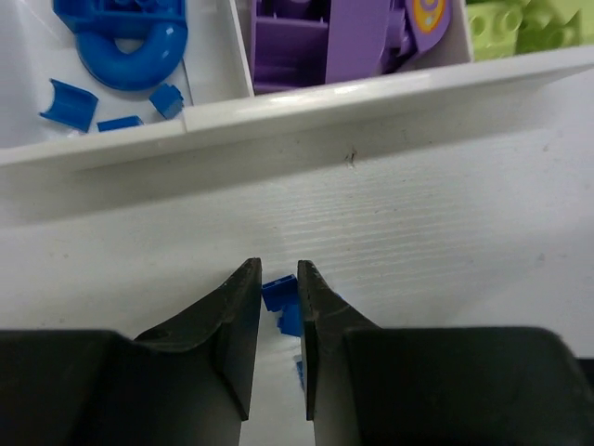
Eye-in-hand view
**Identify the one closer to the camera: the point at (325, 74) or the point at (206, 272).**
point at (325, 74)

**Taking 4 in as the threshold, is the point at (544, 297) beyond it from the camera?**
Yes.

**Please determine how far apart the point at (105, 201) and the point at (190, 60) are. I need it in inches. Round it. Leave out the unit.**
3

